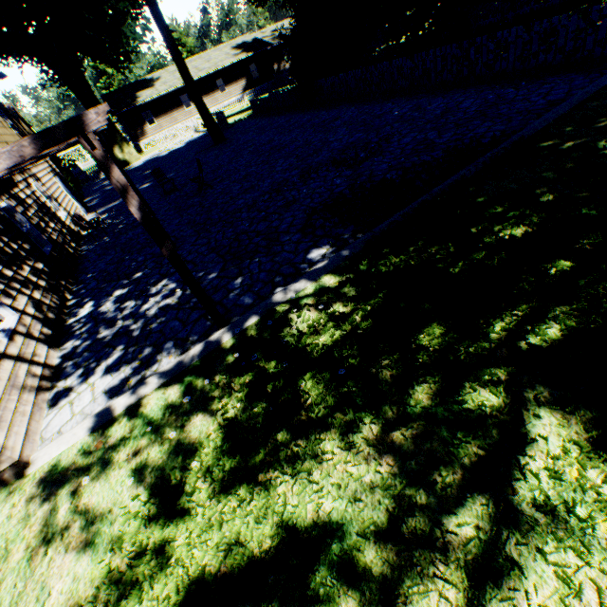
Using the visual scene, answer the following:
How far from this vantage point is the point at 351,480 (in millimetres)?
2725

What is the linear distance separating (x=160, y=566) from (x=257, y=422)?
4.73ft

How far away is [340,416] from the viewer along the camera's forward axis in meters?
3.21

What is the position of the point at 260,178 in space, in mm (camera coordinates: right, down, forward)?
(-1569, -4533, 11031)

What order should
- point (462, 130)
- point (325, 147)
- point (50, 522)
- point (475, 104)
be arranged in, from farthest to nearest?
point (325, 147) > point (475, 104) > point (462, 130) > point (50, 522)

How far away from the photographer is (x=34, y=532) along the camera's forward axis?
11.2 ft

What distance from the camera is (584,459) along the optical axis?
2.29m

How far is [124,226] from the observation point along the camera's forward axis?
41.4ft

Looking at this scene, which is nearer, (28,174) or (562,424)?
(562,424)

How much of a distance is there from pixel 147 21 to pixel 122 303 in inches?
1438

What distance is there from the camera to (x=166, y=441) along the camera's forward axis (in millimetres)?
3732

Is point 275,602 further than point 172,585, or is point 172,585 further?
point 172,585

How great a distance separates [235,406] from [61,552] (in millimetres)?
2205

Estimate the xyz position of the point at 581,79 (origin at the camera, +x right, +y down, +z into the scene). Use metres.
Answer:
(7.15, -5.77, 7.80)

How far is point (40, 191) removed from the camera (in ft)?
41.9

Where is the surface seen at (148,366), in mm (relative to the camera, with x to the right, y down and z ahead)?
(-2541, 1033, 4973)

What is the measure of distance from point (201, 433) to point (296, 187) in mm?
7436

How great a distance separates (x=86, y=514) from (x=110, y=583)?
3.03ft

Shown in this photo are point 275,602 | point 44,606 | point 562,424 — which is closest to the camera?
point 275,602

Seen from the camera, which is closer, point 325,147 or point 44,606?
point 44,606

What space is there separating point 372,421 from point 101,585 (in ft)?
9.51

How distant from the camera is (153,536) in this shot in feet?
9.48

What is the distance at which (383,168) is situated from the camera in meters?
7.85
